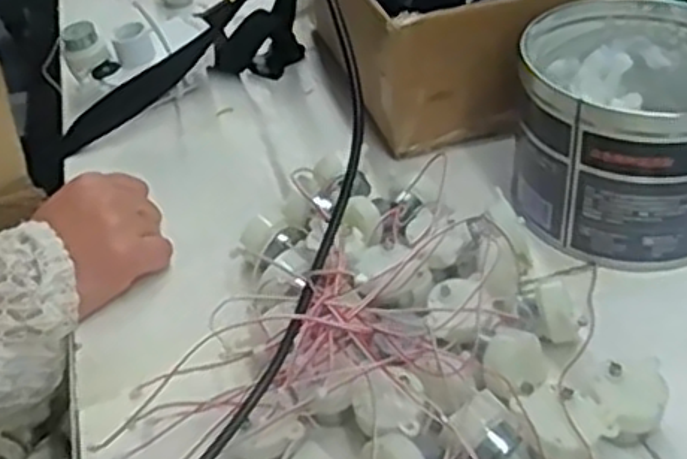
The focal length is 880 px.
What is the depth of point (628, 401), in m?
0.379
